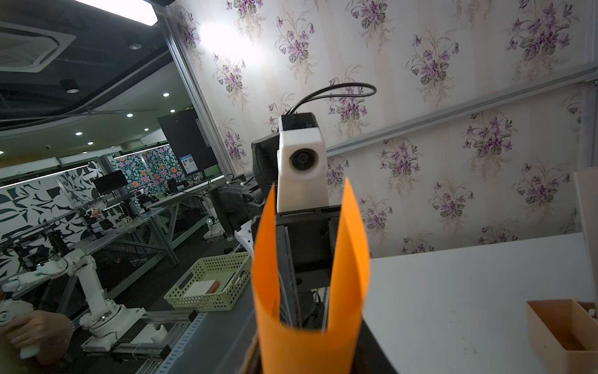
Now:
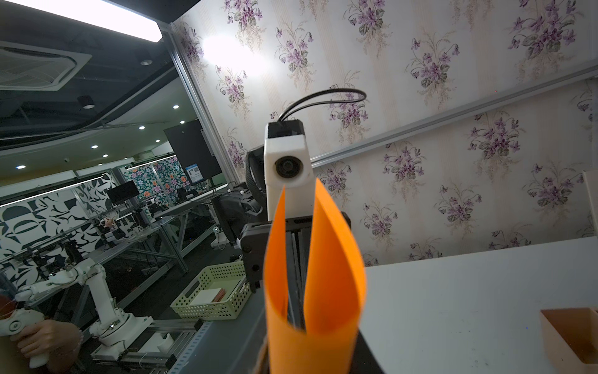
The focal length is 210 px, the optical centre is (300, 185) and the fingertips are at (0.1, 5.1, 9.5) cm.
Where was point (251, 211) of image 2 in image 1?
[253, 202]
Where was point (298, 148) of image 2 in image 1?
[315, 141]
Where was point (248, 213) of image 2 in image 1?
[250, 204]
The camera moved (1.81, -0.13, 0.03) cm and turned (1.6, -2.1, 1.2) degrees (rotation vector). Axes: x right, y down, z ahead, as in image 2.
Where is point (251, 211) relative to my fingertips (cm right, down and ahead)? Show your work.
Match in image 1: (253, 202)
Lens distortion: small, but non-square pixels can throw off triangulation
Depth by eye ~ 33.9 cm
Right of the camera ~ -8.0 cm
Down from the camera ~ 3.9 cm
From the fingertips = (right, down, depth) - fingertips = (-8.0, 3.9, 33.9) - (0.1, 5.1, 9.5) = (-8.1, -1.2, 24.4) cm
Between the fingers? no
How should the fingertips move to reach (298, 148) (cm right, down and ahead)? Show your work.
Match in image 1: (315, 141)
Lens distortion: small
Without the rotation = (315, 141) rotated by (-1.6, 2.1, -1.2) degrees = (322, 147)
Parallax in x = 322 - 298 = 24 px
Pixels from centre = 322 - 300 = 22 px
Depth = (focal length * move right - pixels from centre * move ahead) / parallax = (210 * 1.81 - 22 * 0.03) / 24 = (380.1 - 0.66) / 24 = 379.44 / 24 = 15.8 cm
Right of the camera ~ -0.2 cm
Down from the camera ~ -2.6 cm
From the fingertips = (right, down, depth) - fingertips = (-0.2, -2.6, 15.8) - (0.1, 5.1, 9.5) = (-0.3, -7.7, 6.3) cm
Between the fingers? no
